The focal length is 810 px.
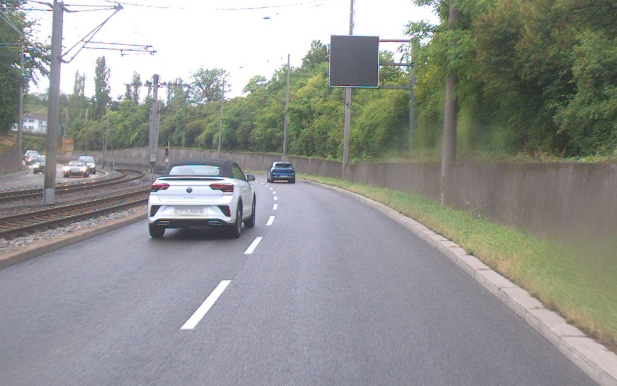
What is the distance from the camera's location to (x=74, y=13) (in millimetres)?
28542

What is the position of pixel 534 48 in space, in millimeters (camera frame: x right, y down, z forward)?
(4382, -2676, 15281)

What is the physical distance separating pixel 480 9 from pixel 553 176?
8.45 m

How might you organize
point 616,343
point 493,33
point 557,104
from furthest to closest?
point 493,33 > point 557,104 > point 616,343

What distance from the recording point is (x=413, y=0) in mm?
22249

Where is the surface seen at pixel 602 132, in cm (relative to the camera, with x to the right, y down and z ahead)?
(572, -112, 1527)

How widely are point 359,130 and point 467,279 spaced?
135ft

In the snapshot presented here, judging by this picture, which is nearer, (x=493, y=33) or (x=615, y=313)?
(x=615, y=313)

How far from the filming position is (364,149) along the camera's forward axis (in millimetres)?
51820

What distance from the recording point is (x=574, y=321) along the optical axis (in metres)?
7.12

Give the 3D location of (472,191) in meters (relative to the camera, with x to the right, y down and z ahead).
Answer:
(3.96, -0.04, 19.27)

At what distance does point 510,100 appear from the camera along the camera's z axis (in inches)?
738

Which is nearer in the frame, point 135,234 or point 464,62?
point 135,234

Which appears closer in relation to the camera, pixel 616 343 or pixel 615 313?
pixel 616 343

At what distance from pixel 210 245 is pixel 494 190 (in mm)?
6050

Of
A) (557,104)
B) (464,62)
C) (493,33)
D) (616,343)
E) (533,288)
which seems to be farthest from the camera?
(464,62)

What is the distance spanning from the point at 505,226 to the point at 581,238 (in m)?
3.66

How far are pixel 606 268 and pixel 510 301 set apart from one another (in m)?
1.32

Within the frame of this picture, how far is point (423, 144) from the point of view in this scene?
113 ft

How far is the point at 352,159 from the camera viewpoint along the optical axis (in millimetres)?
55250

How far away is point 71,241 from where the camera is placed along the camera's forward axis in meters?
14.8

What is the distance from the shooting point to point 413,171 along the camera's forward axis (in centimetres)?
2906

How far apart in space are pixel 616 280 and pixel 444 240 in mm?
6468
